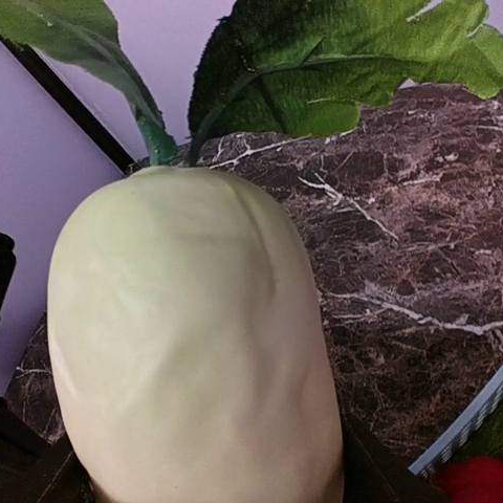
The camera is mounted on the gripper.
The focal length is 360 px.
Input: Where's the cream-white squash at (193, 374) relative to you, gripper frame, all three ways?
a) 0 cm left; 4 cm up; 2 cm back
b) 0 cm left; 4 cm down; 2 cm back
Output: a
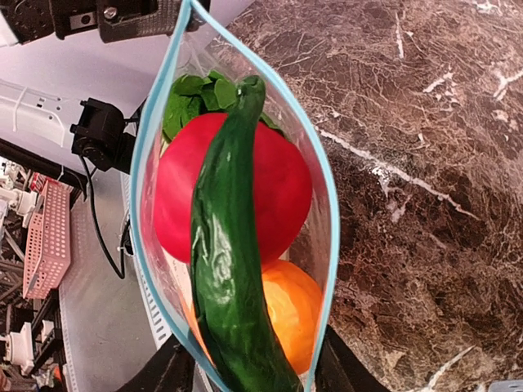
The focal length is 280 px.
Input: Where's the red fruit relative to you, gripper frame, all three ways?
a) 1 cm right; 5 cm up; 4 cm forward
b) 1 cm right; 5 cm down; 4 cm forward
Output: a
